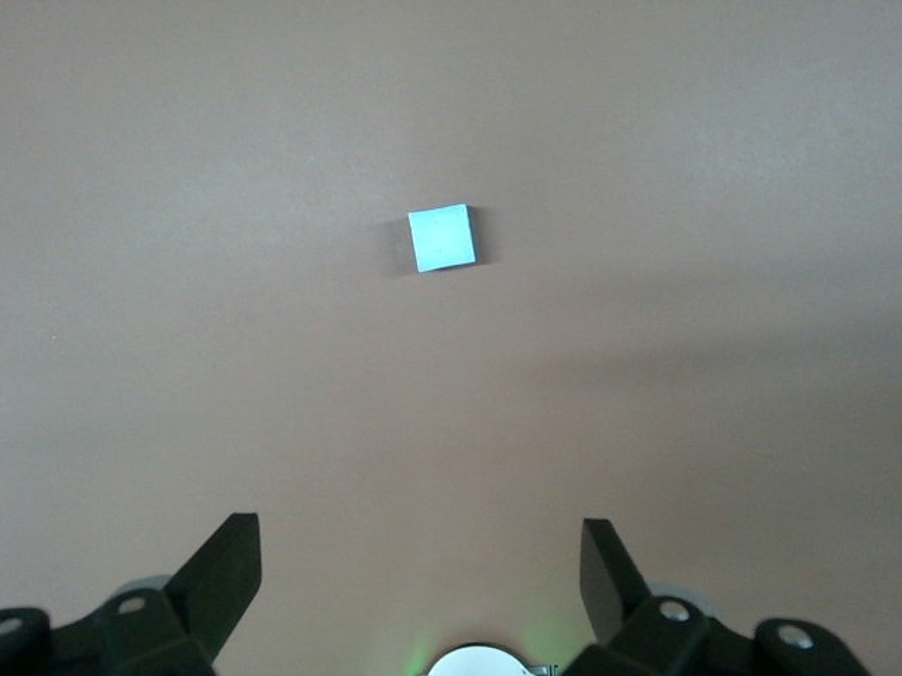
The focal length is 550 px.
The light sky-blue block sits 426 millimeters from the gripper's fingertips.
